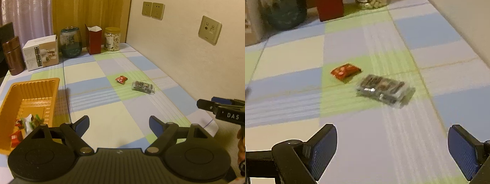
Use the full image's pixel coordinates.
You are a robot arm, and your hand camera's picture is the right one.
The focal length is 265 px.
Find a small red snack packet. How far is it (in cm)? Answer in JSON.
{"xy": [346, 71], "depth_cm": 46.9}
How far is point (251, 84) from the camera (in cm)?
50.7
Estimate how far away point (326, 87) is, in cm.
46.4
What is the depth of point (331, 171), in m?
0.314
